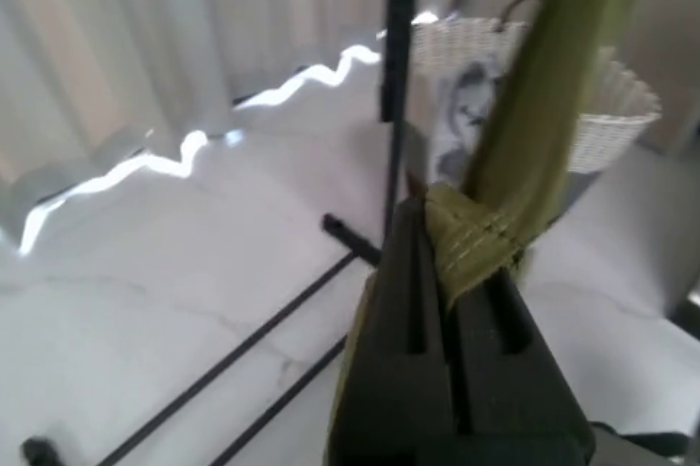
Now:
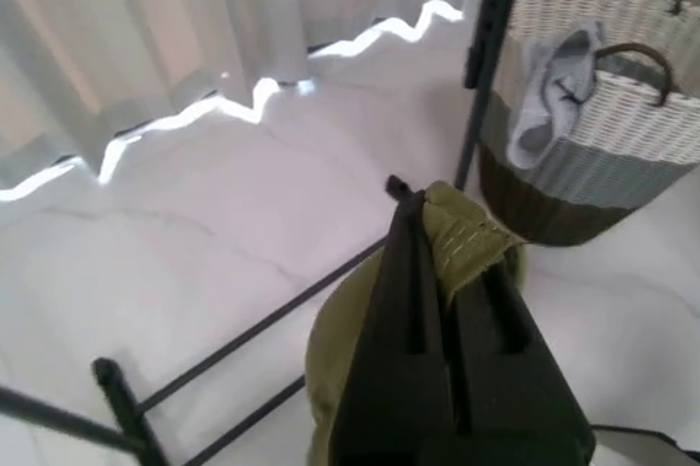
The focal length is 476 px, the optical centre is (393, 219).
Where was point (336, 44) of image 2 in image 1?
[261, 94]
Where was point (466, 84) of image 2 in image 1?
[382, 119]
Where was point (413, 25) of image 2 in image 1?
[334, 70]
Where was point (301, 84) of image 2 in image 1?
[229, 136]
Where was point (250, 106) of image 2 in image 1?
[179, 161]
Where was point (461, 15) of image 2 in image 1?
[377, 57]
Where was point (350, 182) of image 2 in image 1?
[286, 224]
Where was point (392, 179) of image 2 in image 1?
[328, 217]
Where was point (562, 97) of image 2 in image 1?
[470, 123]
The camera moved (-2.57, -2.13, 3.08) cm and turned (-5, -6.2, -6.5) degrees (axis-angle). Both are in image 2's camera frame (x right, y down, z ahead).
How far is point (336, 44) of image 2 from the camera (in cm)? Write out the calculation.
Same point in image 1: (261, 94)
Lens distortion: small
Without the rotation = (261, 94) rotated by (5, 6.2, 6.5) degrees = (329, 40)
Shift in x = 329 - 336 = -7 px, too small to triangulate
Depth ≈ 142.5 cm
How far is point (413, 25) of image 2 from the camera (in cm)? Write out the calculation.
Same point in image 1: (334, 70)
Lens distortion: small
Without the rotation = (334, 70) rotated by (5, 6.2, 6.5) degrees = (405, 21)
Shift in x = 405 - 413 = -8 px, too small to triangulate
Depth ≈ 151.1 cm
